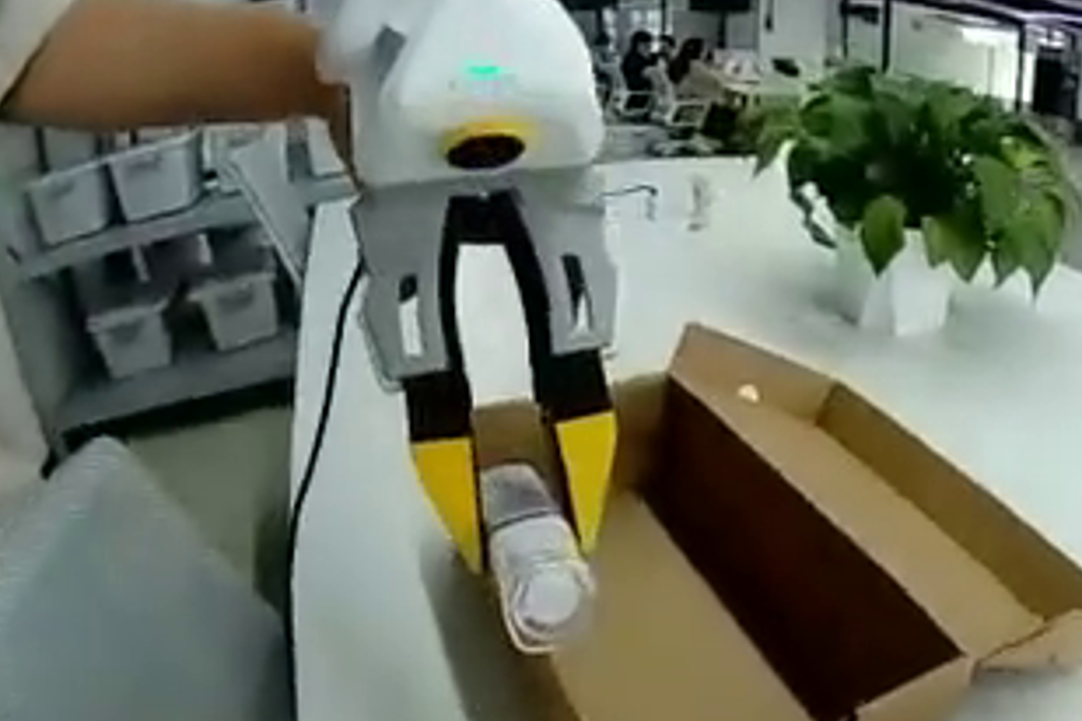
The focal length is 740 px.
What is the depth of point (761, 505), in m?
0.409
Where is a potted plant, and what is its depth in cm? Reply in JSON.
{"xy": [940, 183], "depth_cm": 65.5}
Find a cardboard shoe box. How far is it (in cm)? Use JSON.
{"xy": [807, 582], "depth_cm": 37.5}
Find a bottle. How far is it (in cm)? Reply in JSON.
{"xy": [544, 582], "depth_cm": 20.8}
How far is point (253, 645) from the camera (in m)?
0.383
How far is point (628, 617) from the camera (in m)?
0.422
